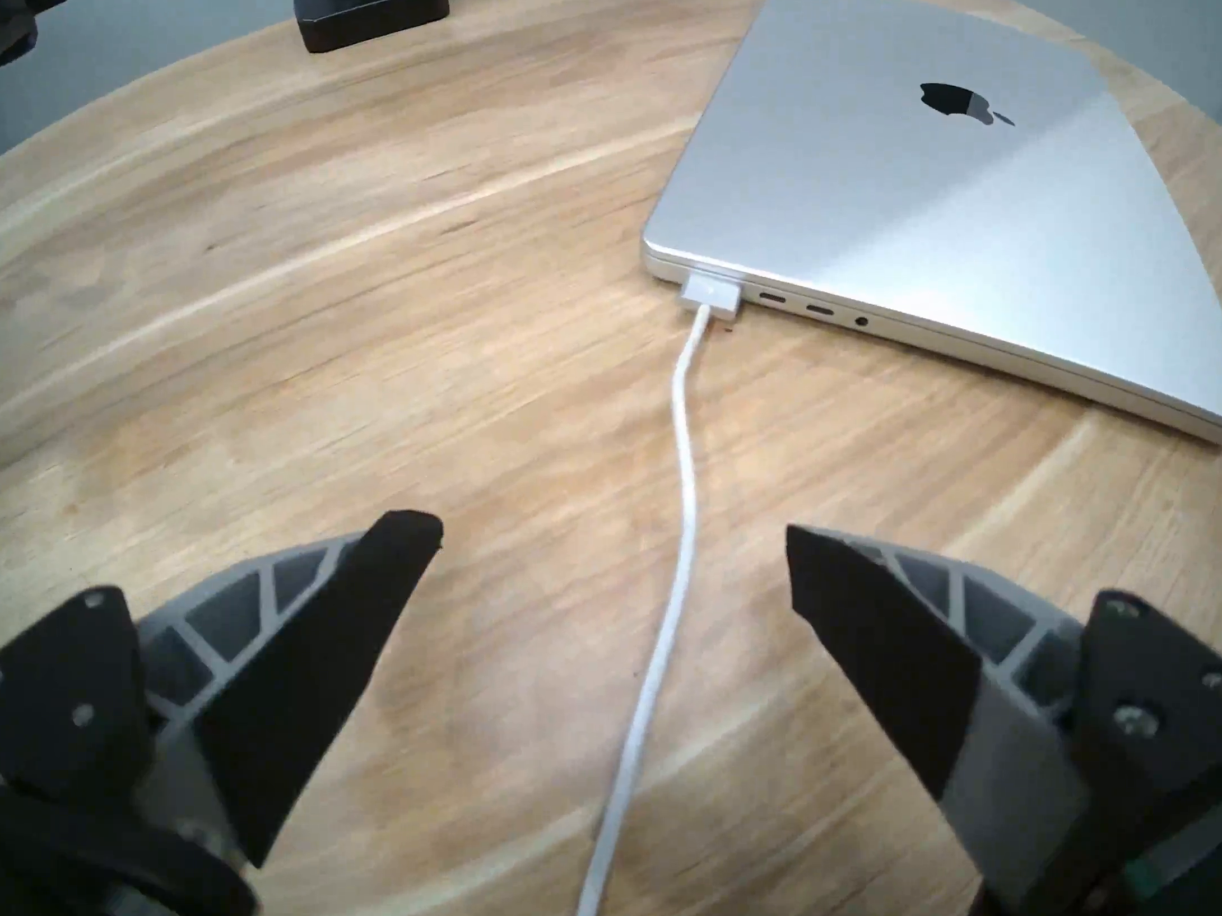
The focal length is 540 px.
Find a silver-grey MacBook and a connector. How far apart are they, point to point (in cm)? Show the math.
Silver-grey MacBook: pixel (906, 171), depth ≈ 19.6 cm
Connector: pixel (712, 291), depth ≈ 16.6 cm
Difference in the image plane ≈ 9.7 cm
Depth difference = 19.6 − 16.6 = 3.0 cm
Straight-line distance = √(difference in the image plane² + depth difference²) = √(9.7² + 3.0²) = 10.2 cm
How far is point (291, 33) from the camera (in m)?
0.343
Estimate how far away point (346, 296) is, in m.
0.184
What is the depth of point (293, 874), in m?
0.089
